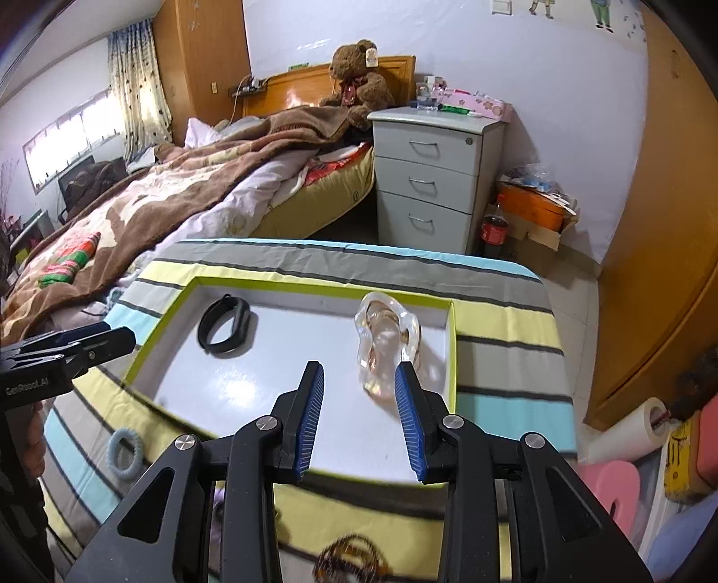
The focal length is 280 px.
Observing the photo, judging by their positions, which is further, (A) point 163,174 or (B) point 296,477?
(A) point 163,174

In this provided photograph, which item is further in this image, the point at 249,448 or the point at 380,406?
the point at 380,406

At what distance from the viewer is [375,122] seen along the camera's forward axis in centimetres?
80.2

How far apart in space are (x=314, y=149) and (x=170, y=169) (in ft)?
3.067

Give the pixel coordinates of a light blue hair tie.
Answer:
[126,453]

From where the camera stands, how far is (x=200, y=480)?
0.193ft

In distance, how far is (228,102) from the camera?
5.048ft

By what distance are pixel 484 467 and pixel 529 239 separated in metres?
1.093

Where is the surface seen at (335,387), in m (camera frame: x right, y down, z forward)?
(-0.017, 0.068, 0.212)

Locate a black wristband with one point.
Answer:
(227,326)

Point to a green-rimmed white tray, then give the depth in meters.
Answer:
(451,341), 0.204 meters

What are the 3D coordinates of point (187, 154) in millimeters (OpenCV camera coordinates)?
(-928, -800, 1143)

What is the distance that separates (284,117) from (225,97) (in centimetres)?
119.1

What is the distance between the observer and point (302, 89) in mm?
1307

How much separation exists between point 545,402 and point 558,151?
1.167m

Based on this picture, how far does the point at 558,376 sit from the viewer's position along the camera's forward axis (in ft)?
0.635

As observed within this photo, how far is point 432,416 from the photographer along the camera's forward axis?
0.079 m

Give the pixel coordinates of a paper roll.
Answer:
[646, 426]

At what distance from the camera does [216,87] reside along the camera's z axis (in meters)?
1.400

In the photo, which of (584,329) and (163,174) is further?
(163,174)

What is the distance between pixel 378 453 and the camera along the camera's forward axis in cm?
17.3
